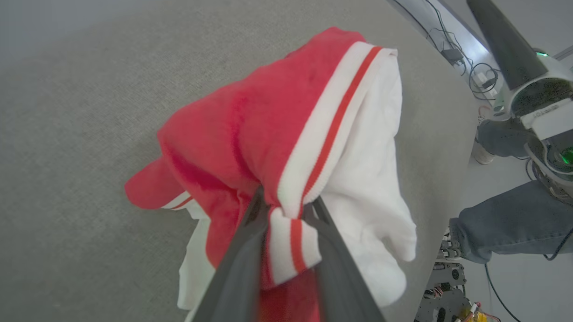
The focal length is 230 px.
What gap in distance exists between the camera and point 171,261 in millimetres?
189

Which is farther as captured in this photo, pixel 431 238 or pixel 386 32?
pixel 386 32

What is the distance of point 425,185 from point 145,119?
0.37 m

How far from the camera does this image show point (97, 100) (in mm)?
220

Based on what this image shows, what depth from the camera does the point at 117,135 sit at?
212 millimetres

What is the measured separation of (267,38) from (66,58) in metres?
0.23

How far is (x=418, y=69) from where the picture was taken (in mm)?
430

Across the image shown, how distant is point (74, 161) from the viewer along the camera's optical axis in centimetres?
19.3

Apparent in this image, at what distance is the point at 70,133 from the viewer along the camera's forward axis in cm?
20.1

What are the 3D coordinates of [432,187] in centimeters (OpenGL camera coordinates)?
(22.0, -4.0, -34.5)

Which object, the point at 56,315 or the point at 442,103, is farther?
the point at 442,103

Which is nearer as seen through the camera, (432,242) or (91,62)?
(91,62)

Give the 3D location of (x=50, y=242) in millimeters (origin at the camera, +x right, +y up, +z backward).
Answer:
(-176, -61, -169)

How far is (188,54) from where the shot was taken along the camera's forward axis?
27.1 centimetres

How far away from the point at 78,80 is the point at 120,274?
192mm

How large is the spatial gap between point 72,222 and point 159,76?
0.16 metres

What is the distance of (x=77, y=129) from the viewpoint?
0.671ft
